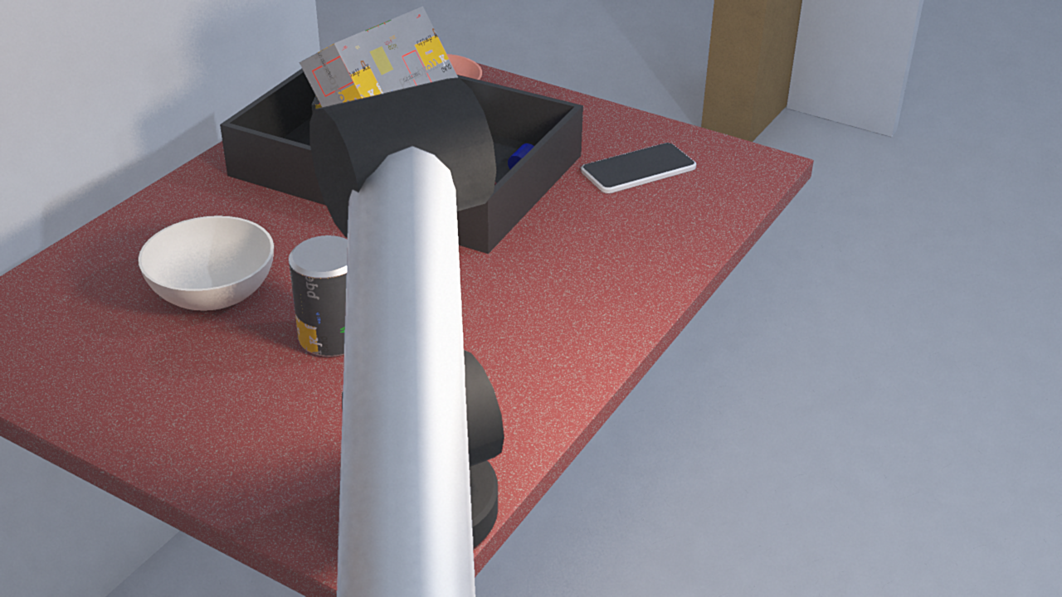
how far apart the spot at (442, 117) and the phone at (637, 167)
Answer: Approx. 0.76 meters
nearer the camera? the bowl at (207, 261) or the spot at (238, 507)
Answer: The spot at (238, 507)
More than 6 meters between the camera and the spot at (926, 159)? (yes/no)
Answer: No
Tell me how far into the scene the phone at (637, 167) sits, measured from the camera.
Answer: Approx. 1.66 meters
What's the distance between the can at (320, 293) and the bowl at (207, 261)?
Answer: Approx. 0.24 meters
Is the can at (320, 293) at a shallower depth than the spot at (442, 117)? (yes/no)
Answer: No
